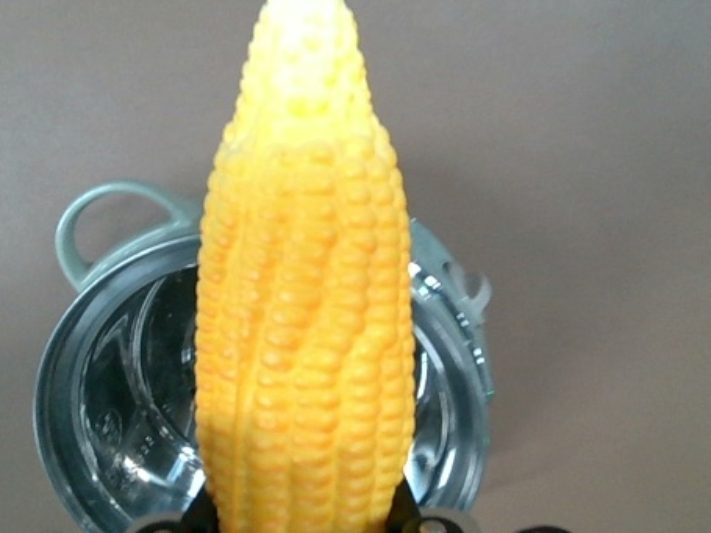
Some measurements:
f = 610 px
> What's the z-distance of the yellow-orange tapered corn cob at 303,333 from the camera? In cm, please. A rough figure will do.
11
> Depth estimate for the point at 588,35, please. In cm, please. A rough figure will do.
36
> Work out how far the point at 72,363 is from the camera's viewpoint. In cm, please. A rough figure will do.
30
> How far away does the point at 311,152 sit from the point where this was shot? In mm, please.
105
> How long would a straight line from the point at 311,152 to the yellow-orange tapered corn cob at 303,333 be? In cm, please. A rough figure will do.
3
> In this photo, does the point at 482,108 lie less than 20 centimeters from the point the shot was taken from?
nope
